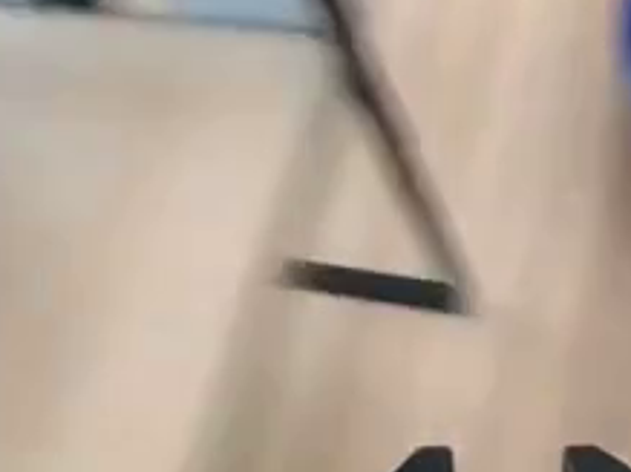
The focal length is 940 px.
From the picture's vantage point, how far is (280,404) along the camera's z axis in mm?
333

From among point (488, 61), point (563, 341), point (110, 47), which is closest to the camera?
point (110, 47)

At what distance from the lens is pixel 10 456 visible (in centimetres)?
18.1

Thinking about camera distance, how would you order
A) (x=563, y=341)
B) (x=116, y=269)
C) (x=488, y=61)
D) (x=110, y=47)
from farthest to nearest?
(x=488, y=61) → (x=563, y=341) → (x=110, y=47) → (x=116, y=269)

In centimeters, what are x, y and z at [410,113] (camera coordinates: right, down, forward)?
(3.9, -4.8, 37.5)

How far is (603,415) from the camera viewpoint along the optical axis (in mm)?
300

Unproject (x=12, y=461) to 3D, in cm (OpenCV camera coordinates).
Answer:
(-5.6, 4.3, 18.0)

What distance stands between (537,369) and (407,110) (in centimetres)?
12.0

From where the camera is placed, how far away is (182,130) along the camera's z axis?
0.663 ft

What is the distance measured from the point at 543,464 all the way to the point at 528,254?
0.254 feet

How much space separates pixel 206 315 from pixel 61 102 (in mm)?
62

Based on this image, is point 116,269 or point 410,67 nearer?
point 116,269

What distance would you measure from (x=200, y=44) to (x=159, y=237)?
45 mm

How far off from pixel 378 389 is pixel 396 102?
0.395 ft

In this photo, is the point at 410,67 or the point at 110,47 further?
the point at 410,67

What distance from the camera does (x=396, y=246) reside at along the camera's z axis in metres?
0.35

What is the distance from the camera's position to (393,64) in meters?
0.39

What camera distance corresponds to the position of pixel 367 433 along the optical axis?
31.9 centimetres

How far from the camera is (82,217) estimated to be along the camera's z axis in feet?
0.65

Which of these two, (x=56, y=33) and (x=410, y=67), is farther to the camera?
(x=410, y=67)

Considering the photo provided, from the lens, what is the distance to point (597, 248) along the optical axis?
0.33m

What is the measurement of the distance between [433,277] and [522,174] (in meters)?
0.05

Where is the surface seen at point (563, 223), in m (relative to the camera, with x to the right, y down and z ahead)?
(0.091, -0.005, 0.336)
